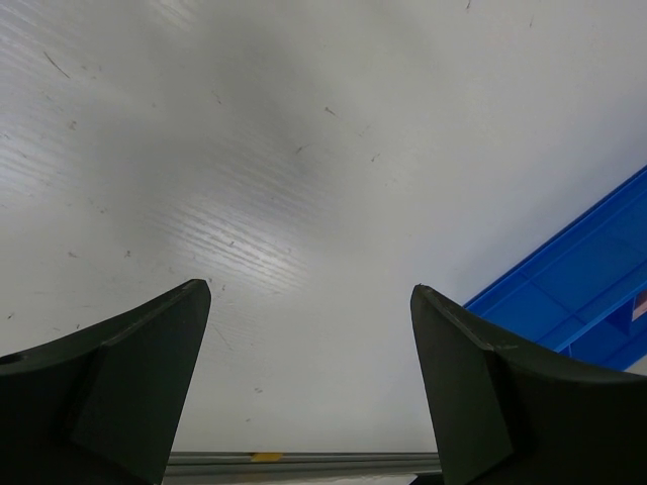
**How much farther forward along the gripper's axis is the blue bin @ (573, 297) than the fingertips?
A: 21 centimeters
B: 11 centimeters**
B

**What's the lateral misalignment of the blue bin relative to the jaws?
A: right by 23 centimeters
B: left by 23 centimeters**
A

